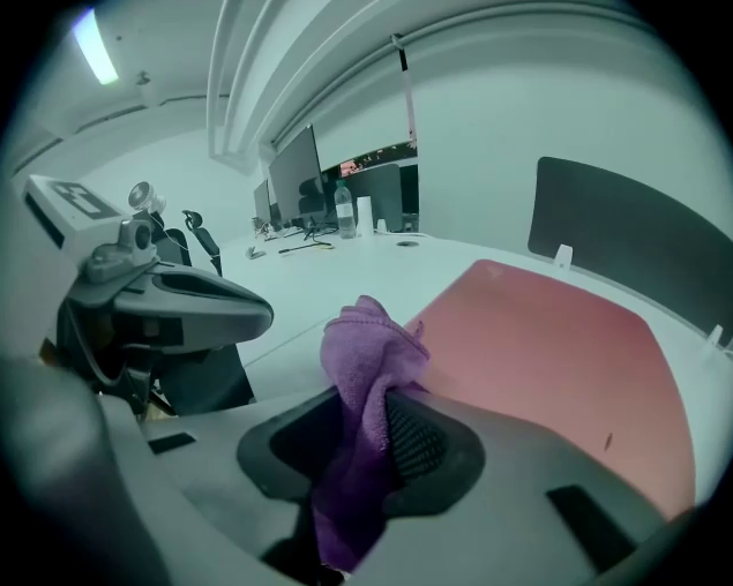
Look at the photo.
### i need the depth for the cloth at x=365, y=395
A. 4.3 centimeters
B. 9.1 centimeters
B.

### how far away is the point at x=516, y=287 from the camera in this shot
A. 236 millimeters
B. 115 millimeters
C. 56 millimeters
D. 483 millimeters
A.

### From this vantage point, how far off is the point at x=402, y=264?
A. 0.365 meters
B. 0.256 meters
A.

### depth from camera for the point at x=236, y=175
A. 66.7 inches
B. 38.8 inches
A.

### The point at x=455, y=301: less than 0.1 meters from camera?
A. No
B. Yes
A.

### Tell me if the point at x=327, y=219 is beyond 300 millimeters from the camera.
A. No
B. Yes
B.

